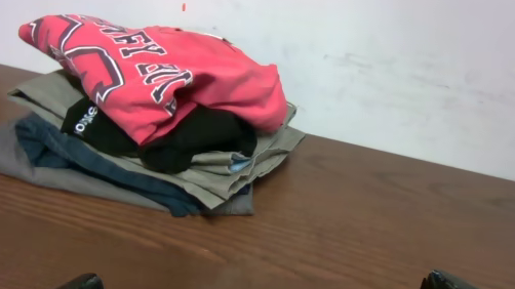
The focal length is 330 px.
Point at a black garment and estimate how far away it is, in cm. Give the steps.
Pixel: (212, 130)
Edges: (138, 150), (249, 124)
Size in pixels = √((249 − 138)² + (150 − 124)²) = 114 px
Actual size ≈ 12.5 cm
Depth = focal length × actual size / size in pixels = 330 × 12.5 / 114 = 36.2 cm
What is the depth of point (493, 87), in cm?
54.6
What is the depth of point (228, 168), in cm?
35.6
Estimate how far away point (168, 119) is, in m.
0.333
